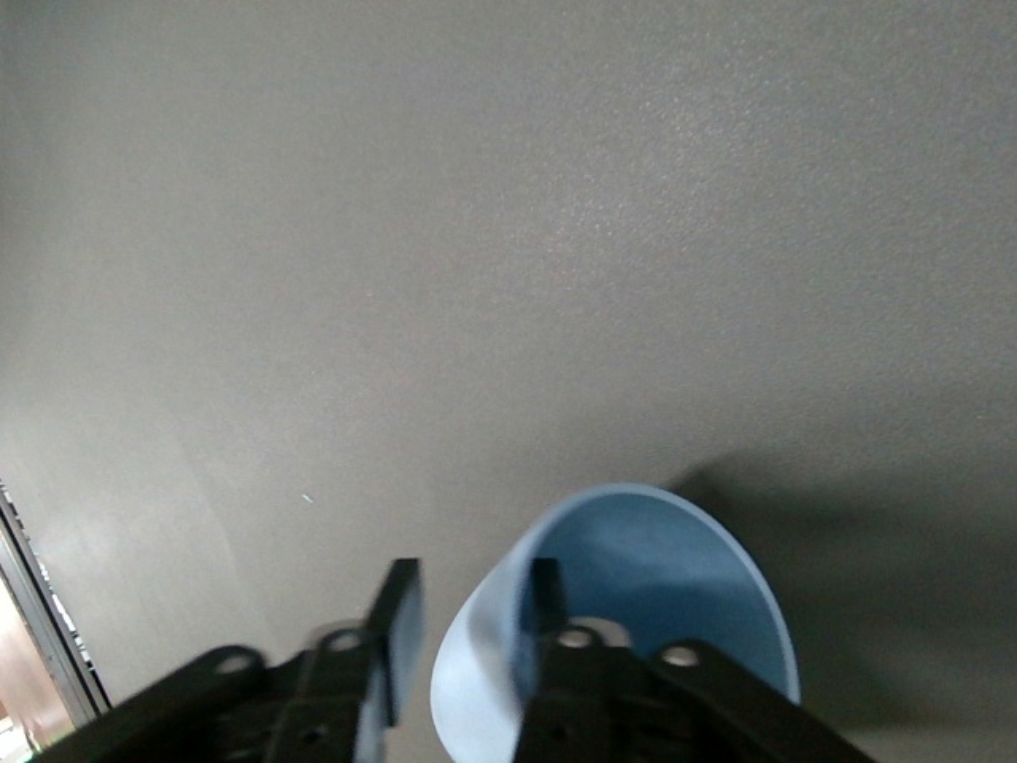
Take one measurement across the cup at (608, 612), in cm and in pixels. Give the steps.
Real size ≈ 9.2 cm
Opposite edges: (441, 647), (764, 581)
Size in the image = √((764 − 441)² + (647 − 581)²) = 330 px
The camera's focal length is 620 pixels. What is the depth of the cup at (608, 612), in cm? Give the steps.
Distance from the camera = focal length × real size / size in the image = 620 × 9.2 / 330 = 17.3 cm
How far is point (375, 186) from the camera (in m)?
0.227
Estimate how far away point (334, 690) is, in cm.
10.3
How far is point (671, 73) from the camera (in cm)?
14.9
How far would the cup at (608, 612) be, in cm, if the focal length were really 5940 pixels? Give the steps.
Distance from the camera = focal length × real size / size in the image = 5940 × 9.2 / 330 = 165.6 cm
